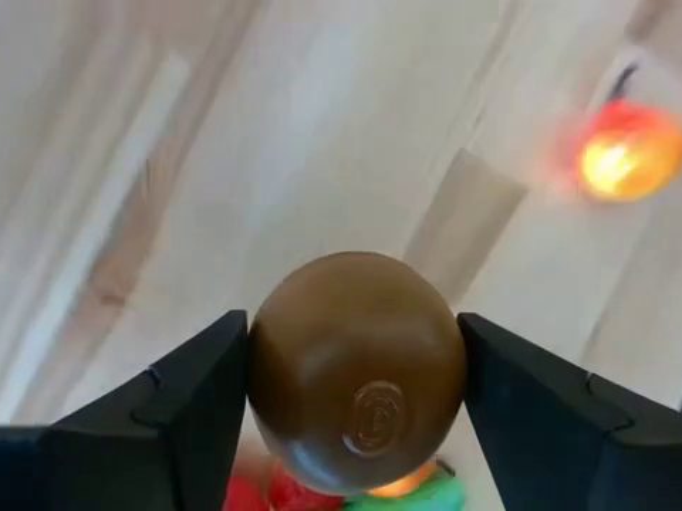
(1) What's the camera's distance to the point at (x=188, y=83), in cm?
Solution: 15.0 cm
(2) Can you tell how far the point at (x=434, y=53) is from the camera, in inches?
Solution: 6.7 in
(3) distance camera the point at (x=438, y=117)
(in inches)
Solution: 6.7 in
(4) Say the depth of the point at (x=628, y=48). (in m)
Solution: 0.189 m
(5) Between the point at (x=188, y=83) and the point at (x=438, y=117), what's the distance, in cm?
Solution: 8.9 cm
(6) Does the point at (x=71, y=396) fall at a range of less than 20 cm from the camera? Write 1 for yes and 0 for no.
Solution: 1
